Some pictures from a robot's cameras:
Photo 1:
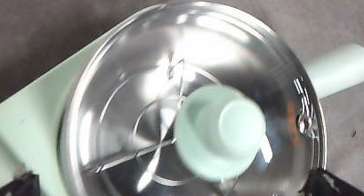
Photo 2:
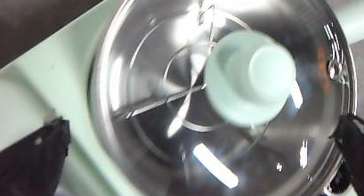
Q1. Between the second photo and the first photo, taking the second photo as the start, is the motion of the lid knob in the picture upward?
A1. No

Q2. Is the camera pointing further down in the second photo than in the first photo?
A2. Yes

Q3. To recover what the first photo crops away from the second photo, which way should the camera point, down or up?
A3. Down

